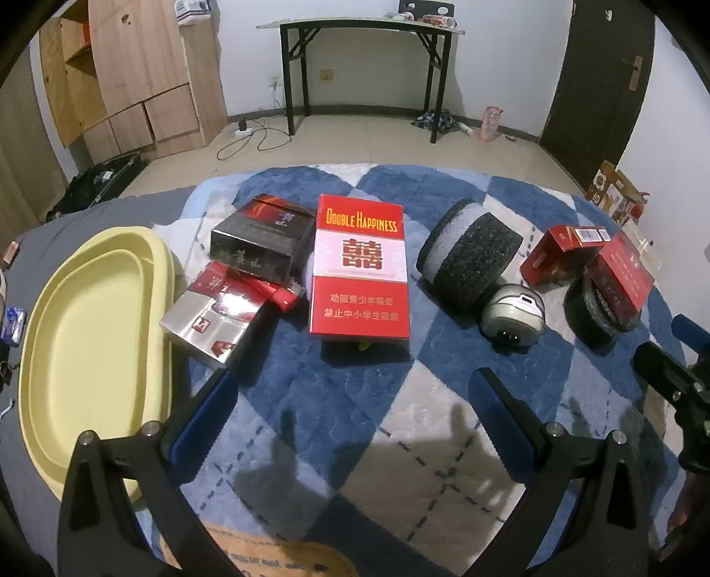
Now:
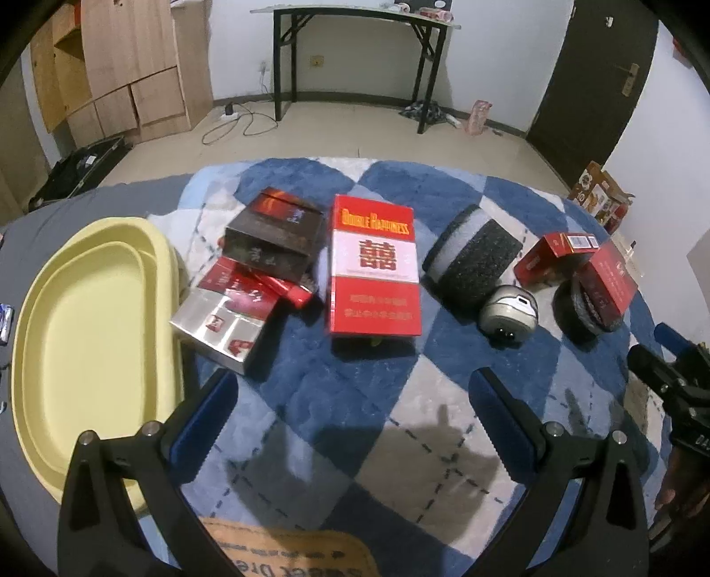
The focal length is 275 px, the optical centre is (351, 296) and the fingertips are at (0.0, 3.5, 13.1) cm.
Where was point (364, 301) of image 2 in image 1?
[346, 301]
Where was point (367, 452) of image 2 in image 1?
[354, 462]
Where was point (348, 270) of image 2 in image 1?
[329, 269]
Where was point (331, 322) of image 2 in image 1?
[311, 323]
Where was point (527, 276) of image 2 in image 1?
[535, 275]
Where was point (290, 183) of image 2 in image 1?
[287, 190]
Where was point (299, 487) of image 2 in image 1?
[281, 495]
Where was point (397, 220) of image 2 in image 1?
[384, 218]
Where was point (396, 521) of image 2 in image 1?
[385, 537]
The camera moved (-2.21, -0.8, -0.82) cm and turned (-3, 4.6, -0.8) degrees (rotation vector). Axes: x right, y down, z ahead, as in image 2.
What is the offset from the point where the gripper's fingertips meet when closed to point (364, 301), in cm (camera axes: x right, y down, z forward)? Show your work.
Same point in image 1: (346, 301)
Lens distortion: small
With the camera's turn undone = (346, 301) rotated by (3, -4.6, 0.8) degrees = (324, 286)
Shift in x = 324 − 364 = -40 px
Pixels from centre = 324 − 351 = -27 px
Depth = (focal length × move right − pixels from centre × move ahead) ÷ shift = (275 × (-2.21) − (-27) × (-0.82)) ÷ (-40) = (-607.75 − 22.14) ÷ (-40) = -629.89 ÷ (-40) = 15.7 cm
Right of the camera = (x − centre x) × depth ÷ focal length = (364 − 351) × 15.7 ÷ 275 = 0.7 cm
Down from the camera = (y − centre y) × depth ÷ focal length = (301 − 296) × 15.7 ÷ 275 = 0.3 cm
From the fingertips = (right, down, depth) − fingertips = (0.7, 0.3, 15.7) − (0.0, 3.5, 13.1) = (0.7, -3.2, 2.6) cm
Between the fingers? no
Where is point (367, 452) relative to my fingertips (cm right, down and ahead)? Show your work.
Same point in image 1: (354, 462)
Lens distortion: significant, but it mostly cancels in the depth
With the camera's turn undone = (354, 462) rotated by (3, -4.6, 0.8) degrees = (330, 443)
Shift in x = 330 − 367 = -37 px
Pixels from centre = 330 − 351 = -21 px
Depth = (focal length × move right − pixels from centre × move ahead) ÷ shift = (275 × (-2.21) − (-21) × (-0.82)) ÷ (-37) = (-607.75 − 17.22) ÷ (-37) = -624.97 ÷ (-37) = 16.9 cm
Right of the camera ≈ 1.1 cm
Down from the camera ≈ 10.9 cm
From the fingertips = (right, down, depth) − fingertips = (1.1, 10.9, 16.9) − (0.0, 3.5, 13.1) = (1.1, 7.4, 3.8) cm
Between the fingers? no
